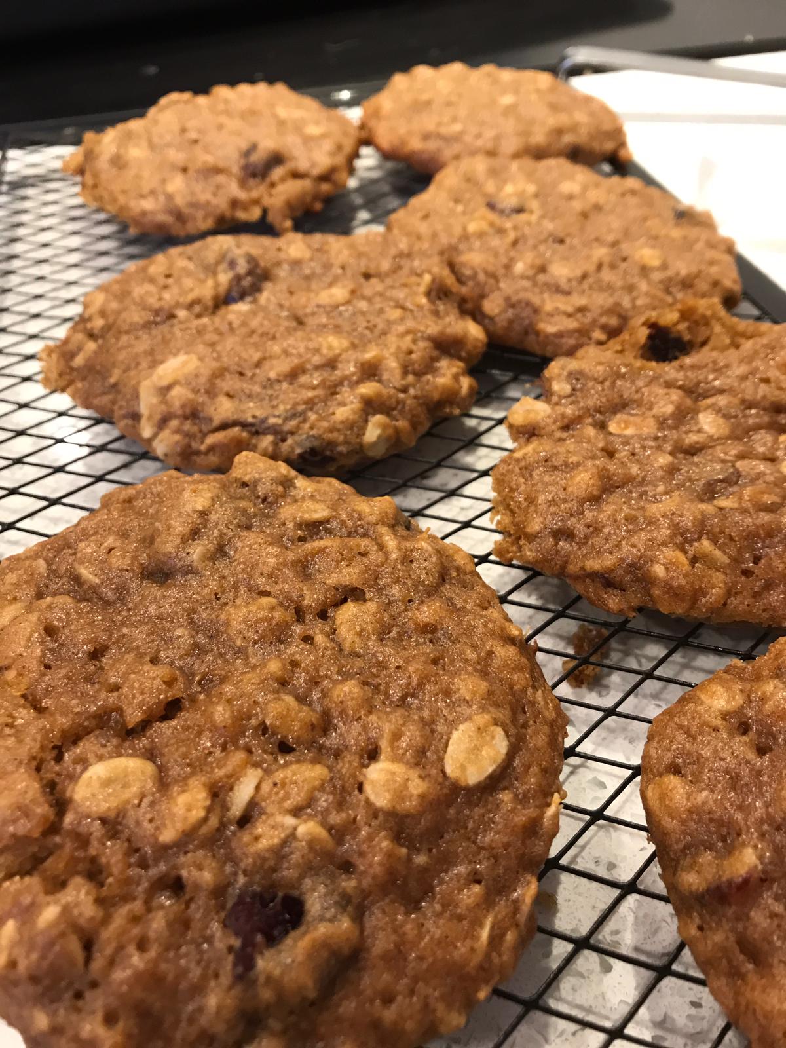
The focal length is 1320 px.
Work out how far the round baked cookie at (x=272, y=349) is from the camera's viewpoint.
23.2 centimetres
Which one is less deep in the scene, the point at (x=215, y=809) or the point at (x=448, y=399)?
the point at (x=215, y=809)
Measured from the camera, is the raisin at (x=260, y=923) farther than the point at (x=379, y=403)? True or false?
false
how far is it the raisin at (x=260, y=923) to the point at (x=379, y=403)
9.8 centimetres
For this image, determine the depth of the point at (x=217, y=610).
18.5 centimetres
